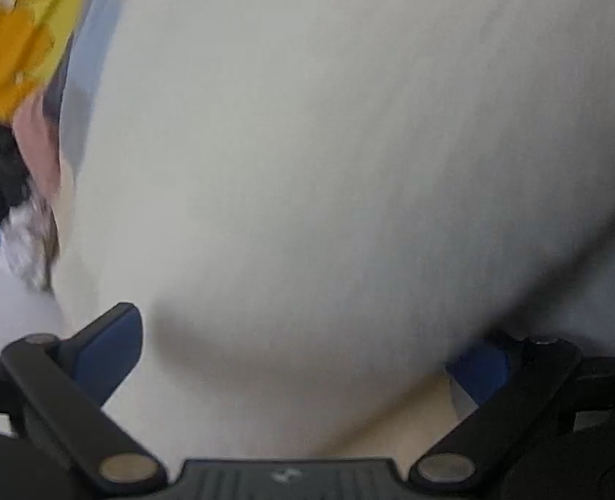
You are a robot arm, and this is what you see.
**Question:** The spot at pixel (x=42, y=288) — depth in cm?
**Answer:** 137 cm

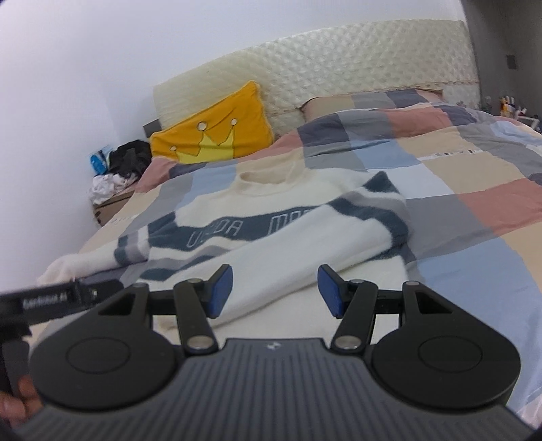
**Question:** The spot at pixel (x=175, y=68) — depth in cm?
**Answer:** 119 cm

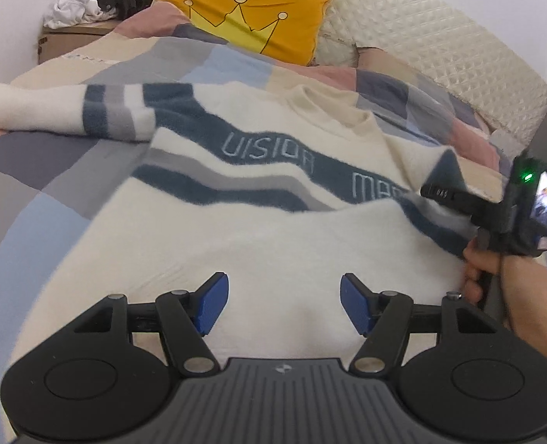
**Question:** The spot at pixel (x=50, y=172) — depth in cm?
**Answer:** 25 cm

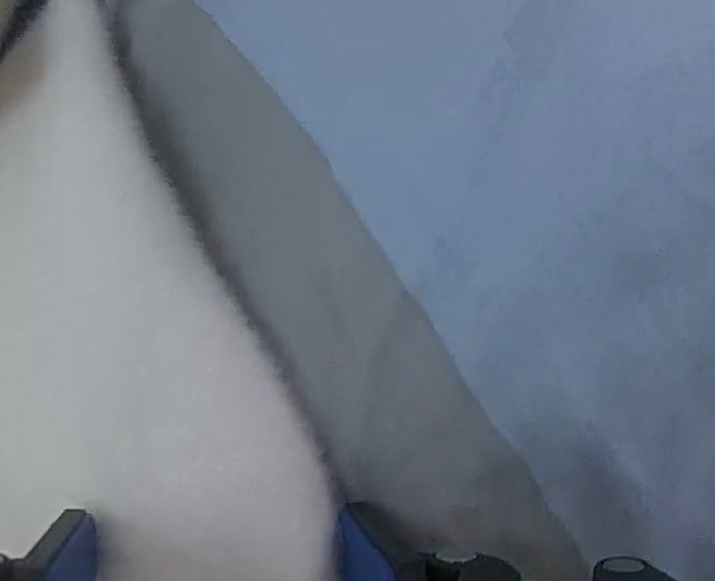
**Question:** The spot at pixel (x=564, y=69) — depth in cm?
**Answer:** 15 cm

